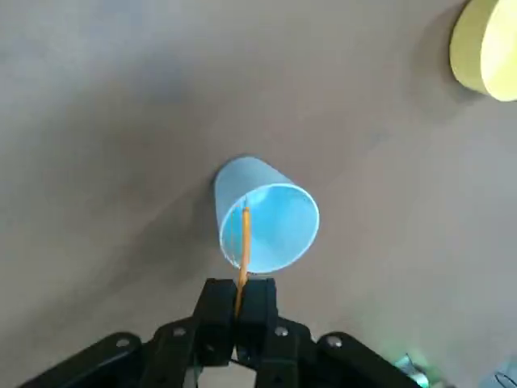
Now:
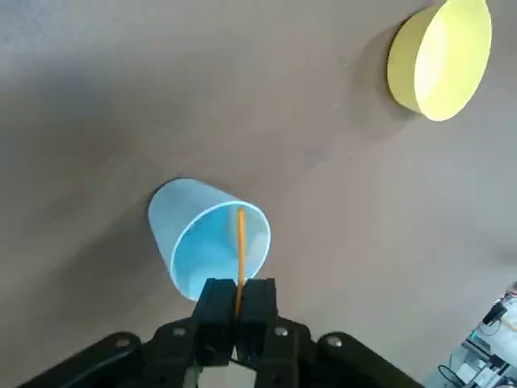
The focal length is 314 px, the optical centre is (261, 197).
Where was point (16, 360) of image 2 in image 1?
[102, 312]
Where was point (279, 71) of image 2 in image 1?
[340, 54]
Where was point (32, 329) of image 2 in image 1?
[115, 286]
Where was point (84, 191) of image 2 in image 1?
[161, 165]
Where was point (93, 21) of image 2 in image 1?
[176, 11]
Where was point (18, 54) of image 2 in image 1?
[116, 43]
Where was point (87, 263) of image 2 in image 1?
[161, 231]
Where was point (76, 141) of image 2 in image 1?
[157, 120]
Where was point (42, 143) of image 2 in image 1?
[130, 121]
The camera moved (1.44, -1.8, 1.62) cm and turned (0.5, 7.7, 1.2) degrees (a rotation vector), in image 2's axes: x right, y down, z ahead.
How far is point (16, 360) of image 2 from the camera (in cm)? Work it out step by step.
Match in image 1: (102, 312)
Lens distortion: small
Without the rotation = (102, 312) rotated by (-0.5, -7.7, -1.2) degrees = (47, 329)
Shift in x = 47 − 16 = 31 px
Pixels from centre = 47 − 261 = -214 px
Depth = (focal length × move right − pixels from centre × move ahead) / shift = (314 × 1.44 − (-214) × 1.62) / 31 = (452.16 − (-346.68)) / 31 = 798.84 / 31 = 25.8 cm
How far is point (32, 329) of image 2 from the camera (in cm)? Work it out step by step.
Match in image 1: (115, 286)
Lens distortion: small
Without the rotation = (115, 286) rotated by (-0.5, -7.7, -1.2) degrees = (62, 300)
Shift in x = 62 − 32 = 30 px
Pixels from centre = 62 − 261 = -199 px
Depth = (focal length × move right − pixels from centre × move ahead) / shift = (314 × 1.44 − (-199) × 1.62) / 30 = (452.16 − (-322.38)) / 30 = 774.54 / 30 = 25.8 cm
